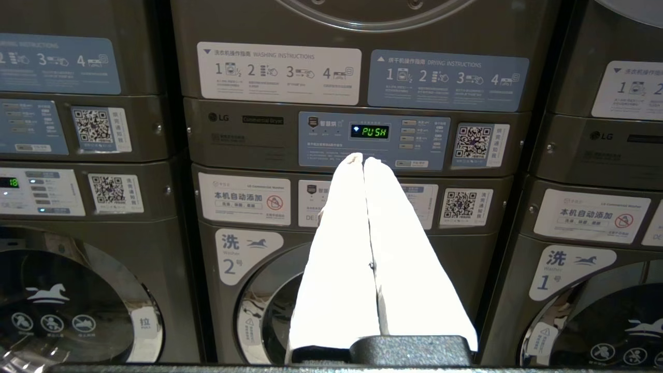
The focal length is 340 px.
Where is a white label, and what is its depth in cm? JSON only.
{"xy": [249, 71], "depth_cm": 59.6}
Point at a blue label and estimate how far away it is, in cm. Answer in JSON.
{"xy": [417, 79], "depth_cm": 59.9}
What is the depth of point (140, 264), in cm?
78.2
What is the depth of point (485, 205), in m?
0.716
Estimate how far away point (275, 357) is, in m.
0.879
